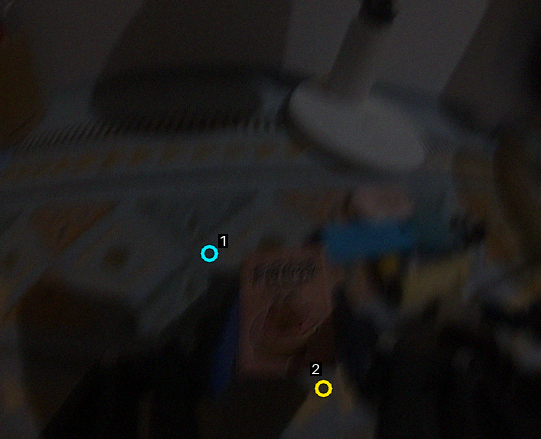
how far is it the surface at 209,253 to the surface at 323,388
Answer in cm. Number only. 10.3
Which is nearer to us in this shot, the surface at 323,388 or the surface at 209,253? surface at 323,388
